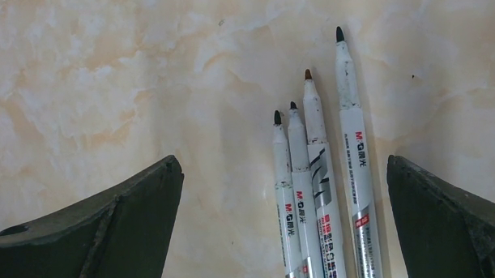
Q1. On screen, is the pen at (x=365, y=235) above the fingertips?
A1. no

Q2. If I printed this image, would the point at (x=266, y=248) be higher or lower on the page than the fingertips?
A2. lower

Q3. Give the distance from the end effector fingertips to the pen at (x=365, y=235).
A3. 4.9 centimeters

